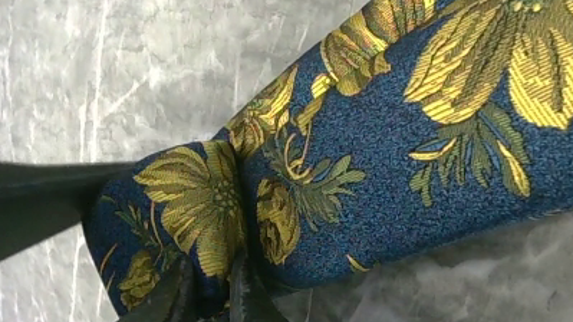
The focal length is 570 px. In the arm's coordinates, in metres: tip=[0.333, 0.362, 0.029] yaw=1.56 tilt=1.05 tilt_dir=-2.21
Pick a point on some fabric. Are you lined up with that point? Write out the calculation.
Fabric: pixel (503, 88)
Going straight down, the gripper lands at: (266, 253)
Gap right in the picture ≈ 0.067 m
Gap up in the picture ≈ 0.055 m
Picture right, in the arm's axes = (cos(yaw), sin(yaw)) = (cos(1.56), sin(1.56)) = (0.011, 1.000)
Picture up, in the arm's axes = (-sin(yaw), cos(yaw)) = (-1.000, 0.011)
Move = gap right * picture right + gap up * picture up = 0.067 * (0.011, 1.000) + 0.055 * (-1.000, 0.011) = (-0.054, 0.068) m
New position = tip + move = (0.333, 0.362) + (-0.054, 0.068) = (0.279, 0.430) m
Distance to move = sqrt((-0.054)^2 + 0.068^2) = 0.087 m
Lined up (within 0.02 m)? 0.087 >= 0.02, so no
